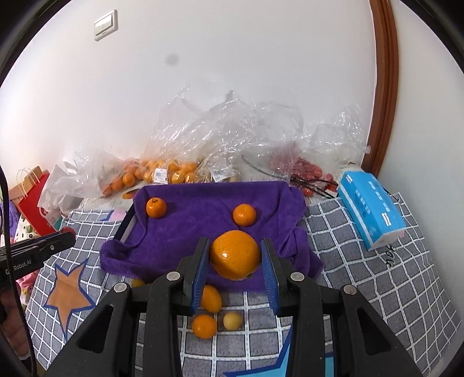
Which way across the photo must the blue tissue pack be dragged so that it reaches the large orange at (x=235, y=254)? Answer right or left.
Left.

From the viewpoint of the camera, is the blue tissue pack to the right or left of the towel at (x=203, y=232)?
Right.

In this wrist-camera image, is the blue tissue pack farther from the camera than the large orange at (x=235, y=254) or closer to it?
Farther.

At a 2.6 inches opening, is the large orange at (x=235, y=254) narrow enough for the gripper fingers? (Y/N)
Y.

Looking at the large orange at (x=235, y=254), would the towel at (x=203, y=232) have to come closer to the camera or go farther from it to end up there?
Closer.

